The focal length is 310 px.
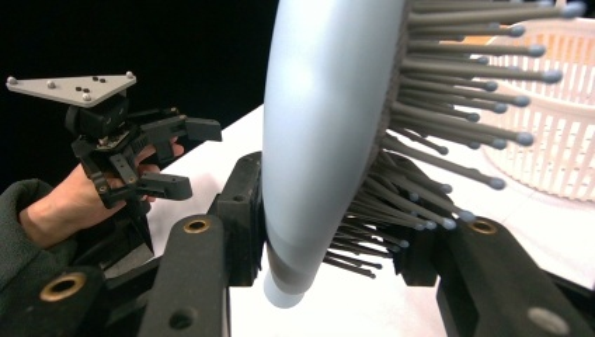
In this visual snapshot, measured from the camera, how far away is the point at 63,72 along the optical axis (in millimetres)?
814

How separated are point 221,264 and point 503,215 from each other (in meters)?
0.257

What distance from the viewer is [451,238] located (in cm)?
7.1

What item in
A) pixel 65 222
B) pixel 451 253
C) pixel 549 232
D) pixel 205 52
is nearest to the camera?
pixel 451 253

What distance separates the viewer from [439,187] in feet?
0.247

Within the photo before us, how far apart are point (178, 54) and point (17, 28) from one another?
37.8 centimetres

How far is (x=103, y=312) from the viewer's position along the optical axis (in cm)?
5.9

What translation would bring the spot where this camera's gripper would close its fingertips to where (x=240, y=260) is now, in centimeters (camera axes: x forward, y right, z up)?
(-3.3, -2.4, -1.8)

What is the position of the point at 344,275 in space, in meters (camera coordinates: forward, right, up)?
(0.255, 0.040, -0.090)

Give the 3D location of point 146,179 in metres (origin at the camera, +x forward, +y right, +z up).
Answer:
(0.261, -0.129, -0.009)

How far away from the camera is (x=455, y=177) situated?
0.283 m

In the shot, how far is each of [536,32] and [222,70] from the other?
0.959 m

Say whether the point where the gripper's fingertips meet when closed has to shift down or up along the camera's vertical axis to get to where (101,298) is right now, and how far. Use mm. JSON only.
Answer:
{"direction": "down", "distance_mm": 18}

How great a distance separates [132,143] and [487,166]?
1.121ft

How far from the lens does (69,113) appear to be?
275 millimetres

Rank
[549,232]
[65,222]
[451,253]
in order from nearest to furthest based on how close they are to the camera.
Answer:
[451,253] < [549,232] < [65,222]

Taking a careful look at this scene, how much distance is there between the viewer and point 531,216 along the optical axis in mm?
233

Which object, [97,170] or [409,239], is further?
[97,170]

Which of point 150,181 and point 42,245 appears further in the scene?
point 42,245

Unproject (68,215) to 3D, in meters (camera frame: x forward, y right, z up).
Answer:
(0.320, -0.242, -0.050)

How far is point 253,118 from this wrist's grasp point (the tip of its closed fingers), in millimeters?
410

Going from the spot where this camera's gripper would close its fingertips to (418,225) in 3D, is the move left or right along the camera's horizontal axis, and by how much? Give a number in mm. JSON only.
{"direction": "right", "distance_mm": 21}

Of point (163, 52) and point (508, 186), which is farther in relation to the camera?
point (163, 52)

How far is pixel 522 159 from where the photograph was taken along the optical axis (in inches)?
9.13

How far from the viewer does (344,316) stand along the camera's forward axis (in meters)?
0.232

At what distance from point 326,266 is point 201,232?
21.6 cm

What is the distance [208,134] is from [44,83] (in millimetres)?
150
